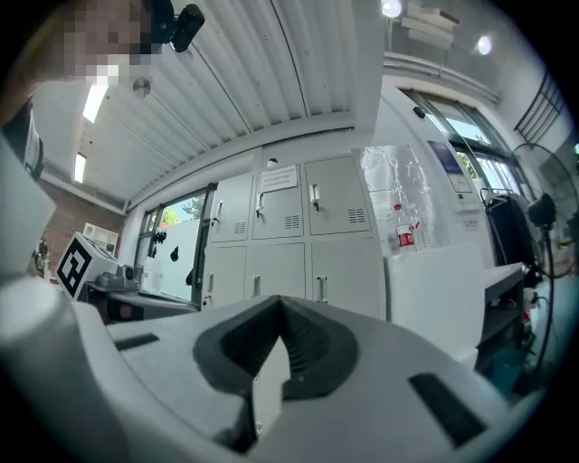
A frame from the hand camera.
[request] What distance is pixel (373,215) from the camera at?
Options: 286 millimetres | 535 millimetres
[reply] 535 millimetres
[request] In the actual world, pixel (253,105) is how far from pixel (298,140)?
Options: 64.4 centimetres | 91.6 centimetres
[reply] 64.4 centimetres
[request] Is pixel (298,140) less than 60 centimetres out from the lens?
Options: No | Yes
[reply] No
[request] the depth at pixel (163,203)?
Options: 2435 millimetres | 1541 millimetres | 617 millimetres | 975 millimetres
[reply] 2435 millimetres
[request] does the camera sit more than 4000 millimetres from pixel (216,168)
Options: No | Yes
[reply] No
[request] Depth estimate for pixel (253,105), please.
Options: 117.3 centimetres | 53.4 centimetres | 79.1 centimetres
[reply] 117.3 centimetres
